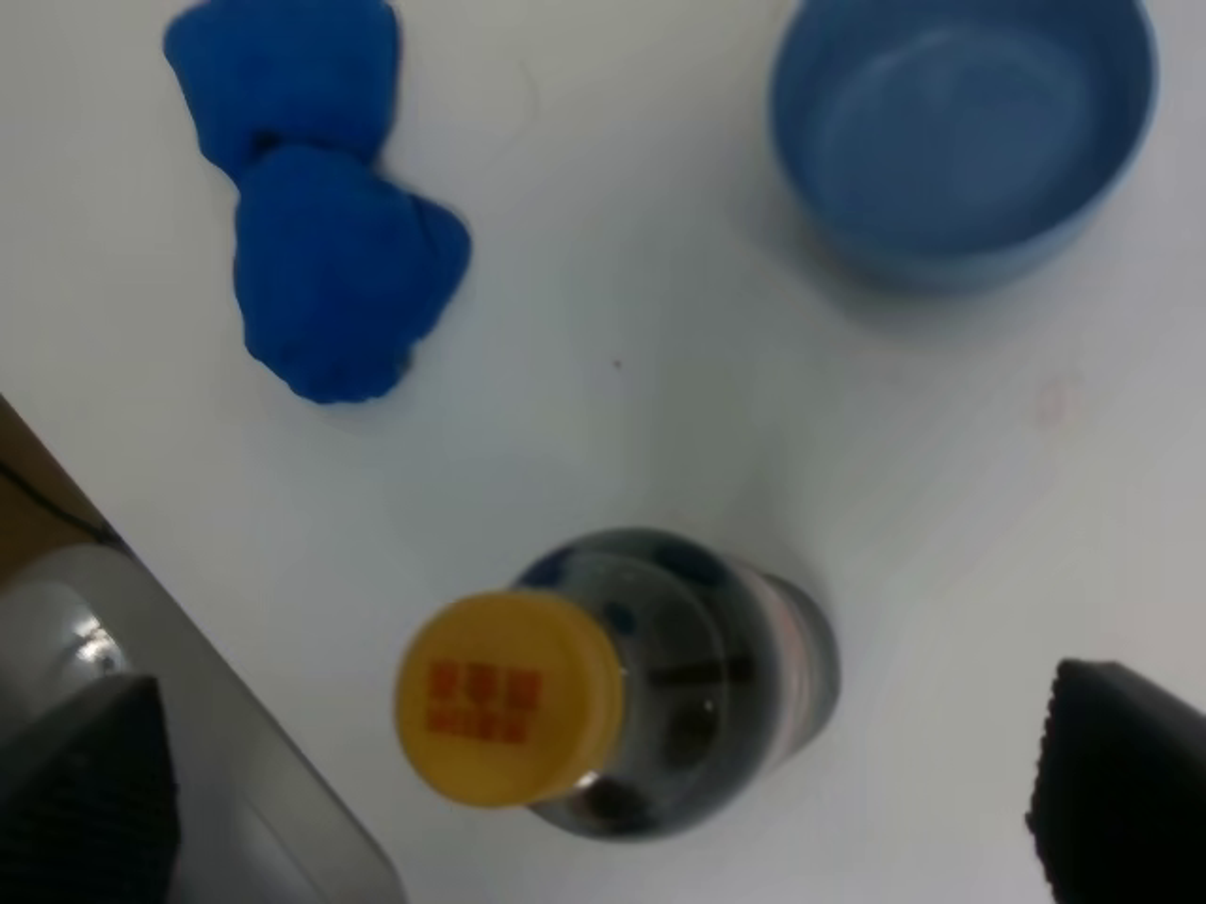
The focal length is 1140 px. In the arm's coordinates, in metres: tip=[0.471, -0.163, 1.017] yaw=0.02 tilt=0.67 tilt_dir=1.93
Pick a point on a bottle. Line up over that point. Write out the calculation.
Bottle: at (622, 707)
Where the gripper would land: (732, 730)
Offset right in the image ≈ -0.012 m
Offset up in the image ≈ 0.004 m
Image right, in the arm's axes = (cos(yaw), sin(yaw)) = (cos(0.02), sin(0.02)) = (1.000, 0.020)
Image up, in the arm's axes = (-sin(yaw), cos(yaw)) = (-0.020, 1.000)
Move = offset right · image right + offset up · image up = -0.012 · (1.000, 0.020) + 0.004 · (-0.020, 1.000) = (-0.012, 0.004) m
Target = tip + move = (0.471, -0.163) + (-0.012, 0.004) = (0.459, -0.159) m
Length of the move = √((-0.012)² + 0.004²) = 0.013 m
Lined up already (within 0.02 m)? 0.013 < 0.02, so yes
